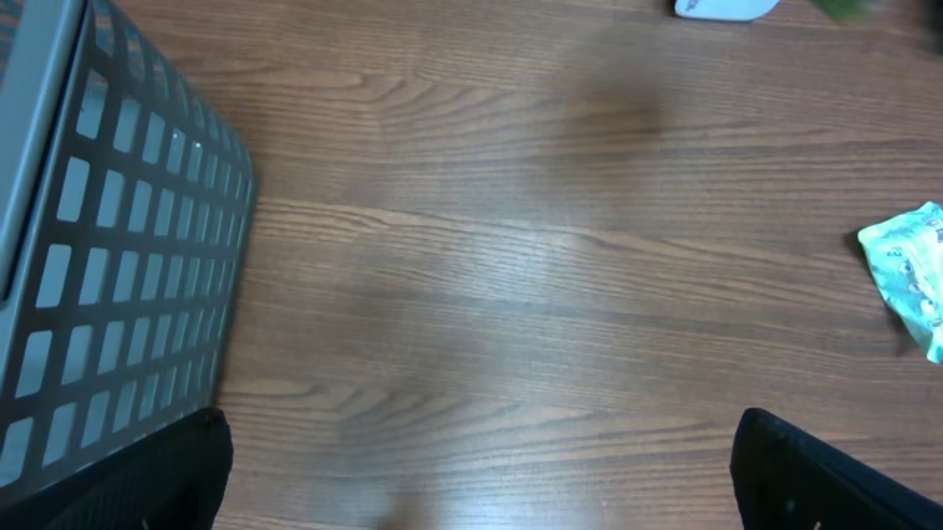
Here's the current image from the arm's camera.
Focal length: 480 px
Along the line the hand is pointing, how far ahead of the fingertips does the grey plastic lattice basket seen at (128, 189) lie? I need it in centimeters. The grey plastic lattice basket seen at (128, 189): 15.3 cm.
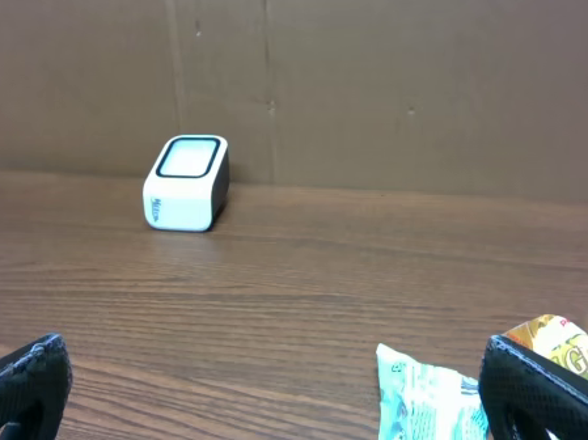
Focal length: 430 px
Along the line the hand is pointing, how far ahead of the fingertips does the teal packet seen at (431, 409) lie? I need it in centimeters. The teal packet seen at (431, 409): 11.2 cm.
